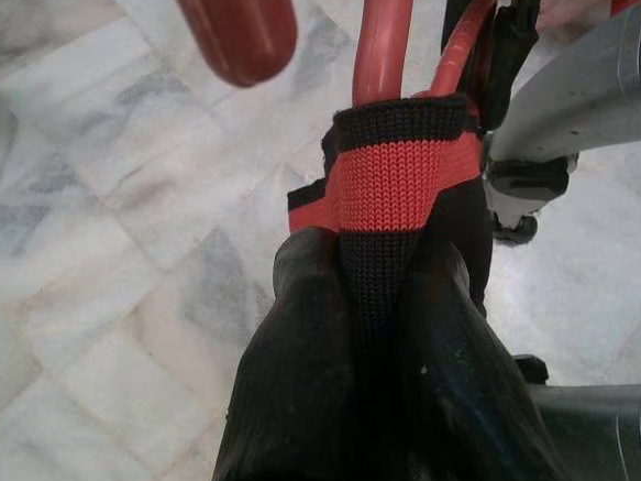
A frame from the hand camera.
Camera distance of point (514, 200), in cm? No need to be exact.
48 cm
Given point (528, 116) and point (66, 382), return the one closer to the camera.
point (528, 116)
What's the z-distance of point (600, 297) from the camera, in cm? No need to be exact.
75 cm
